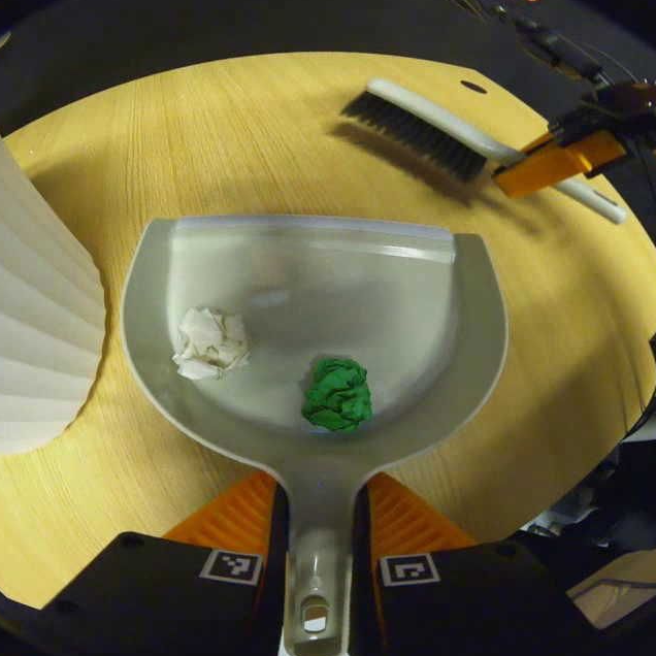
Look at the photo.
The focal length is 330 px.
(1) When the wrist drifts right in the image from above the green crumpled paper ball at (337, 395), is it going away from or toward the white crumpled paper ball at (211, 340)?
Solution: away from
(2) When adding a border on one side to centre the white crumpled paper ball at (211, 340), which side gets the border, right or left?
Solution: left
